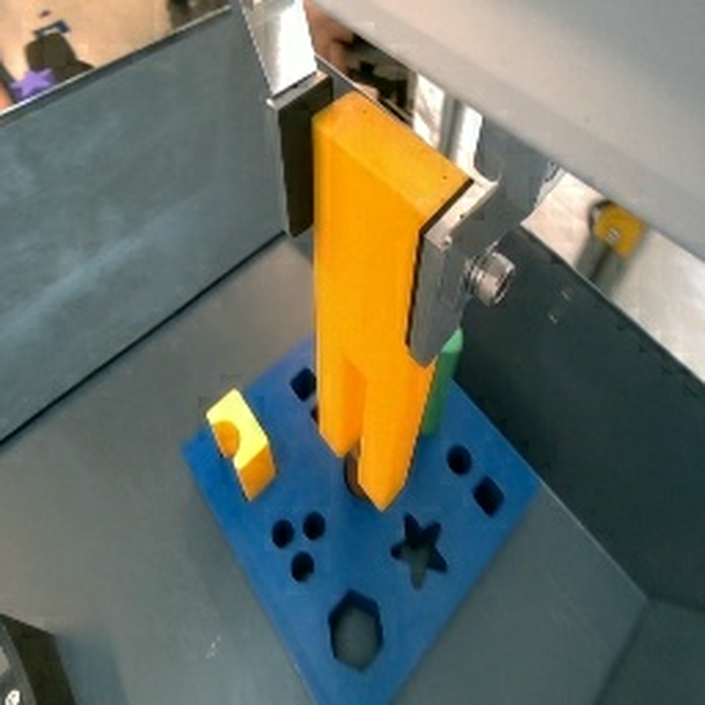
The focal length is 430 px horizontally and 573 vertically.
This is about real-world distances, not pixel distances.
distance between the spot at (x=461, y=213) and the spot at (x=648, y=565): 391 millimetres.
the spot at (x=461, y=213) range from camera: 111 millimetres.
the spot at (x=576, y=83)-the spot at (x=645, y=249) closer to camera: The spot at (x=576, y=83).
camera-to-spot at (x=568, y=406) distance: 388 millimetres.
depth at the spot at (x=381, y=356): 163 millimetres.
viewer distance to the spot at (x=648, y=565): 373 millimetres.
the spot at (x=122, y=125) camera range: 480 millimetres.
